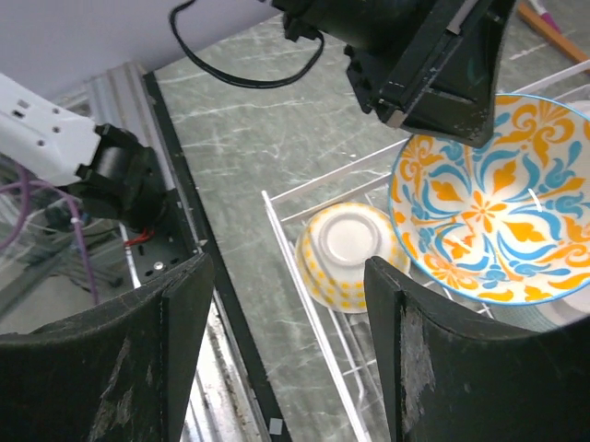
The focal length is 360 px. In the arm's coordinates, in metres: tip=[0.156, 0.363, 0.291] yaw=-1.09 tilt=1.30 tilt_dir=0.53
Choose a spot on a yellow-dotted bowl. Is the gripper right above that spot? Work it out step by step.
Yellow-dotted bowl: pixel (347, 234)
Going straight down, the gripper lands at: (339, 333)
Offset right in the picture ≈ 0.016 m
Offset up in the picture ≈ 0.080 m
Picture right, in the arm's axes = (cos(yaw), sin(yaw)) = (cos(-1.09), sin(-1.09)) = (0.462, -0.887)
Picture up, in the arm's axes = (-sin(yaw), cos(yaw)) = (0.887, 0.462)
Move = offset right × picture right + offset up × picture up = 0.016 × (0.462, -0.887) + 0.080 × (0.887, 0.462) = (0.078, 0.023) m
Goal = tip + move = (0.156, 0.363) + (0.078, 0.023) = (0.234, 0.386) m
Distance to move = √(0.078² + 0.023²) = 0.081 m
Lined up (within 0.02 m)? 0.081 ≥ 0.02, so no
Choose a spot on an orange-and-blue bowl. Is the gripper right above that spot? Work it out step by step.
Orange-and-blue bowl: pixel (490, 218)
Going straight down, the gripper lands at: (339, 333)
Offset right in the picture ≈ 0.114 m
Offset up in the picture ≈ 0.051 m
Picture right, in the arm's axes = (cos(yaw), sin(yaw)) = (cos(-1.09), sin(-1.09)) = (0.462, -0.887)
Picture up, in the arm's axes = (-sin(yaw), cos(yaw)) = (0.887, 0.462)
Move = offset right × picture right + offset up × picture up = 0.114 × (0.462, -0.887) + 0.051 × (0.887, 0.462) = (0.098, -0.078) m
Goal = tip + move = (0.156, 0.363) + (0.098, -0.078) = (0.254, 0.285) m
Distance to move = √(0.098² + (-0.078)²) = 0.125 m
Lined up (within 0.02 m)? 0.125 ≥ 0.02, so no
